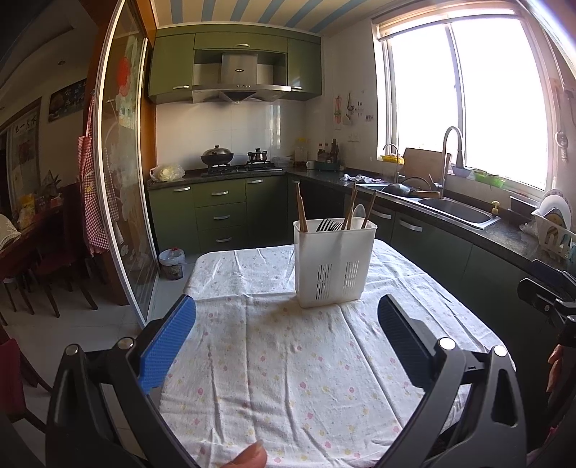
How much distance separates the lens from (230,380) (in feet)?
0.841

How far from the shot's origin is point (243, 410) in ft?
0.695

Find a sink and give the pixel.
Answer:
[457,212]

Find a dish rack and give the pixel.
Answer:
(554, 230)

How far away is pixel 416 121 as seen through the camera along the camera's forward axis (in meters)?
1.305

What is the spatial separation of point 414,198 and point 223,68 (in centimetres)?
200.1

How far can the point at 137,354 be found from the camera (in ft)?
0.202

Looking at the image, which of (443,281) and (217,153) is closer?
(443,281)

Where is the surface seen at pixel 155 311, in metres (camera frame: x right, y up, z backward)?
(-0.933, -0.542, -1.320)

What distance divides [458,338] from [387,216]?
2.438ft

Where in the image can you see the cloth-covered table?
(288,378)

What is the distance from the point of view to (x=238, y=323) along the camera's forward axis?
368mm

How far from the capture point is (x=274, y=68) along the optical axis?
6.558 ft

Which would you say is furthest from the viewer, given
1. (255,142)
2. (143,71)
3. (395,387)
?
(255,142)

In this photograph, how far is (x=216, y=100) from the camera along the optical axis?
6.485 feet

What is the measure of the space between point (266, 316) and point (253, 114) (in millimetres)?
2388

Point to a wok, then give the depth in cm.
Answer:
[218,157], 189.7 cm

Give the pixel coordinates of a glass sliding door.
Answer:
(122, 202)

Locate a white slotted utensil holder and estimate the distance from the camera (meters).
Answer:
[333, 265], 0.379 meters

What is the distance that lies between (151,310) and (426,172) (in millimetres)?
2088

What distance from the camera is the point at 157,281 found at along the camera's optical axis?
1652 mm

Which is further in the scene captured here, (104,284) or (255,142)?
(255,142)

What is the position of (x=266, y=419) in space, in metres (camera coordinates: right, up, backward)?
(-0.024, -0.224, -0.202)
